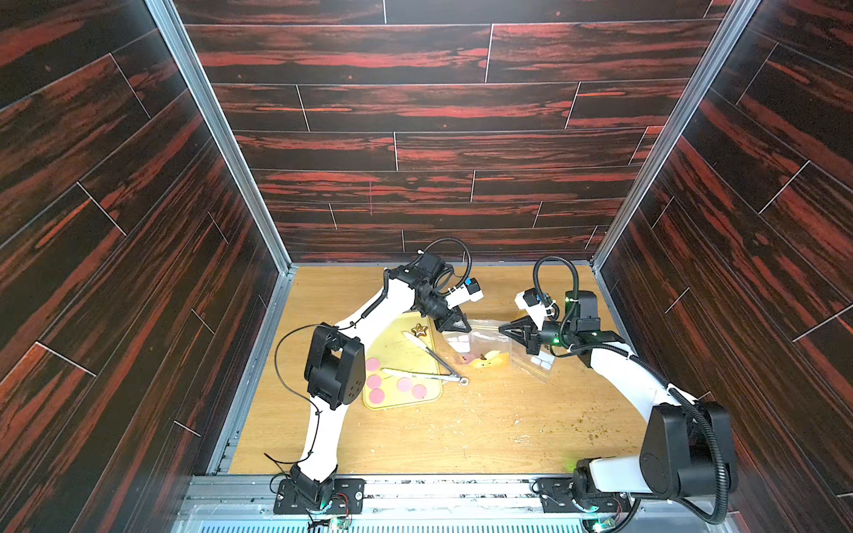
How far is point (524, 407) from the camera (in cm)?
88.7
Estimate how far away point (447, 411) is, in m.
0.879
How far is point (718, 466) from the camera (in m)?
0.366
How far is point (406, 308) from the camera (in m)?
0.666
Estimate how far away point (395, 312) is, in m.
0.633
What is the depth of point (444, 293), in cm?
78.5
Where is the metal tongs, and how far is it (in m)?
(450, 375), 0.910 m
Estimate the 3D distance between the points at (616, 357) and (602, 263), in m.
0.757
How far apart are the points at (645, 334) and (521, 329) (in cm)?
49.9
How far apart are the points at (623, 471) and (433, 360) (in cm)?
52.1
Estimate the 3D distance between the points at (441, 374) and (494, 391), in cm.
15.4
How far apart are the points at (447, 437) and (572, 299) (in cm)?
46.5
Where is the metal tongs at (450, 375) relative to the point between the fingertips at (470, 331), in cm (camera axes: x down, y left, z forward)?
13.1, 4.7, 6.3
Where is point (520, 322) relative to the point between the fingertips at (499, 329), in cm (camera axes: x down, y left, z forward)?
-2.1, -3.9, -4.2
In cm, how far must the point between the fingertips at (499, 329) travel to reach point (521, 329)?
6.9
